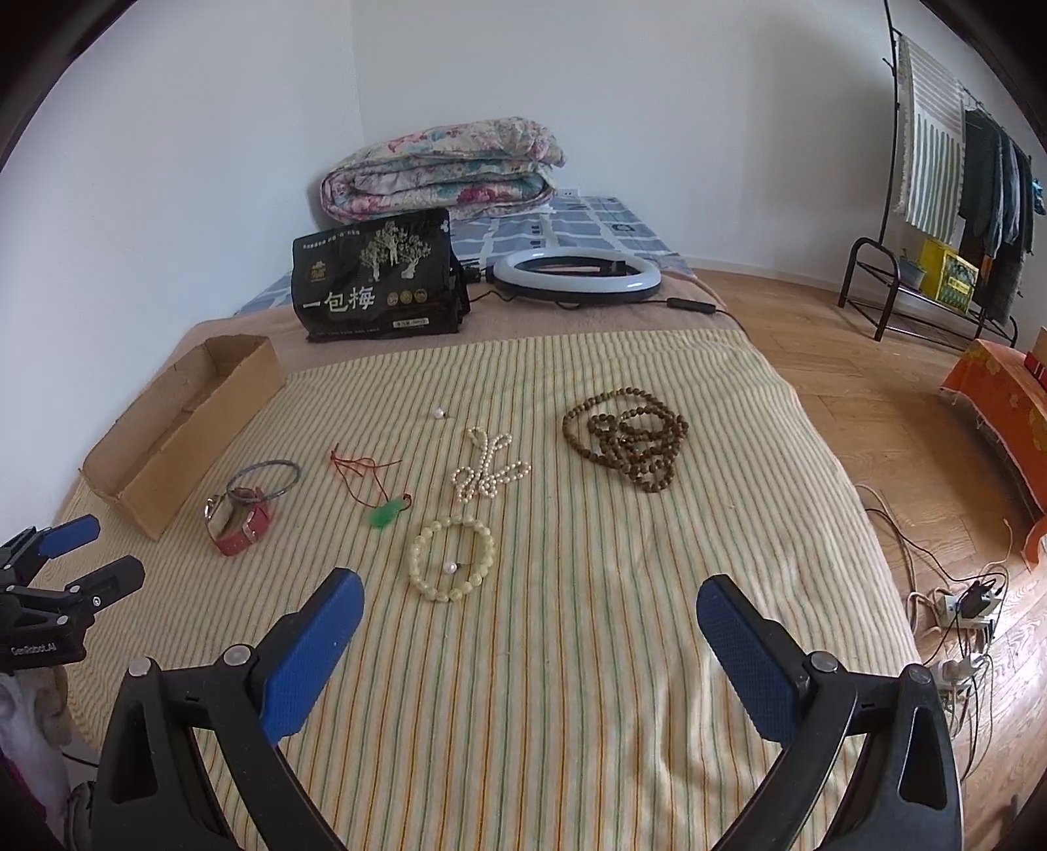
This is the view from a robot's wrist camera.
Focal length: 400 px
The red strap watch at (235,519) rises 0.8in from the bed.
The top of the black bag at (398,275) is 5.2in above the bed.
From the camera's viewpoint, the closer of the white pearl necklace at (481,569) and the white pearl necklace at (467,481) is the white pearl necklace at (481,569).
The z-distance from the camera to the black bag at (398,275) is 17.2in.
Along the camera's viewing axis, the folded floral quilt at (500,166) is 37.4in out.
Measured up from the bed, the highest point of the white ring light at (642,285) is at 1.3in.
